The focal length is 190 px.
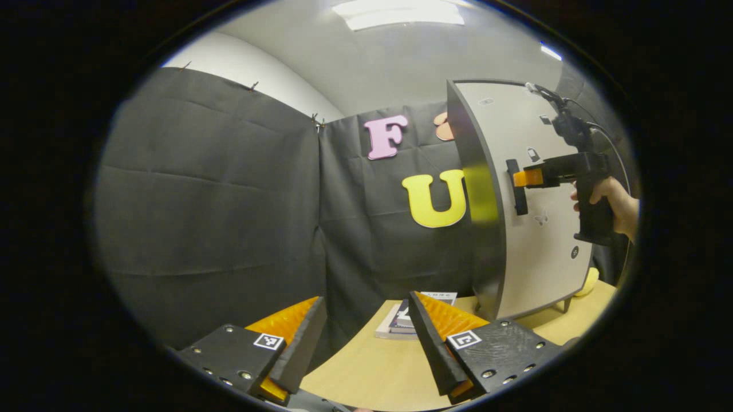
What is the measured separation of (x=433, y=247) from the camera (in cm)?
85.2

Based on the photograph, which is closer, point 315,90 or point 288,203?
point 288,203

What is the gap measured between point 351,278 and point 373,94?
8.268ft

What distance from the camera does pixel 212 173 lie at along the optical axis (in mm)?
510

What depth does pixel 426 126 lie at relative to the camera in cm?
99.7

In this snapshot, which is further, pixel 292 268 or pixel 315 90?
pixel 315 90

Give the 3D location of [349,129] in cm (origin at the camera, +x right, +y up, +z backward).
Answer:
(-10.8, 60.6, -113.0)

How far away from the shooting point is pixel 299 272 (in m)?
0.83

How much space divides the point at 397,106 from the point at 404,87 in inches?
52.34

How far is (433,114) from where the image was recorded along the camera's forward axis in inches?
39.16

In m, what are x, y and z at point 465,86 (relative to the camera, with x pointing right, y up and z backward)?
(0.315, 0.432, -0.382)

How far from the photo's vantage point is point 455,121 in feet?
1.83

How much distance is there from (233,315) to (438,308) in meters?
0.75

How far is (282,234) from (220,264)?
0.35 meters

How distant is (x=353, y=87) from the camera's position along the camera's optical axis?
6.238ft

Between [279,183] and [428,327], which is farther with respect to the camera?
[279,183]

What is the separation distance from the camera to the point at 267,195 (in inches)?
29.85
